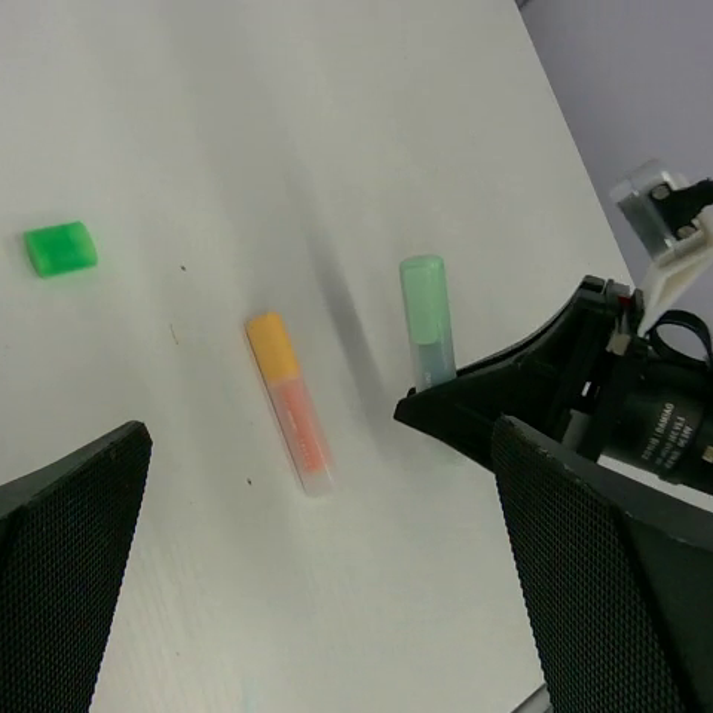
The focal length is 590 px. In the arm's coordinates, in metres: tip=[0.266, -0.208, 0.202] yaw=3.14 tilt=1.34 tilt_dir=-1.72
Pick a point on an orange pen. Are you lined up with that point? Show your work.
Orange pen: pixel (266, 333)
Spot straight below the gripper: (120, 524)
Offset right in the image ≈ 0.069 m
Offset up in the image ≈ 0.118 m
Image right, in the arm's axes = (cos(yaw), sin(yaw)) = (cos(3.14), sin(3.14)) = (-1.000, 0.002)
Image up, in the arm's axes = (-sin(yaw), cos(yaw)) = (-0.002, -1.000)
Move = offset right × image right + offset up × image up = 0.069 × (-1.000, 0.002) + 0.118 × (-0.002, -1.000) = (-0.069, -0.118) m
New position = tip + move = (0.266, -0.208) + (-0.069, -0.118) = (0.197, -0.326) m
Length of the move = √((-0.069)² + (-0.118)²) = 0.137 m
Lined up (within 0.02 m)? 0.137 ≥ 0.02, so no
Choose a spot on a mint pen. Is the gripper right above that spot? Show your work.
Mint pen: pixel (422, 274)
Spot straight below the gripper: (120, 524)
Offset right in the image ≈ 0.124 m
Offset up in the image ≈ 0.135 m
Image right, in the arm's axes = (cos(yaw), sin(yaw)) = (cos(3.14), sin(3.14)) = (-1.000, 0.002)
Image up, in the arm's axes = (-sin(yaw), cos(yaw)) = (-0.002, -1.000)
Move = offset right × image right + offset up × image up = 0.124 × (-1.000, 0.002) + 0.135 × (-0.002, -1.000) = (-0.124, -0.135) m
New position = tip + move = (0.266, -0.208) + (-0.124, -0.135) = (0.142, -0.343) m
Length of the move = √((-0.124)² + (-0.135)²) = 0.183 m
Lined up (within 0.02 m)? 0.183 ≥ 0.02, so no
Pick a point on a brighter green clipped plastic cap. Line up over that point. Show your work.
Brighter green clipped plastic cap: pixel (58, 248)
Spot straight below the gripper: (120, 524)
Offset right in the image ≈ -0.056 m
Offset up in the image ≈ 0.138 m
Image right, in the arm's axes = (cos(yaw), sin(yaw)) = (cos(3.14), sin(3.14)) = (-1.000, 0.002)
Image up, in the arm's axes = (-sin(yaw), cos(yaw)) = (-0.002, -1.000)
Move = offset right × image right + offset up × image up = -0.056 × (-1.000, 0.002) + 0.138 × (-0.002, -1.000) = (0.056, -0.138) m
New position = tip + move = (0.266, -0.208) + (0.056, -0.138) = (0.322, -0.346) m
Length of the move = √(0.056² + (-0.138)²) = 0.149 m
Lined up before the move (within 0.02 m)? 0.149 ≥ 0.02, so no
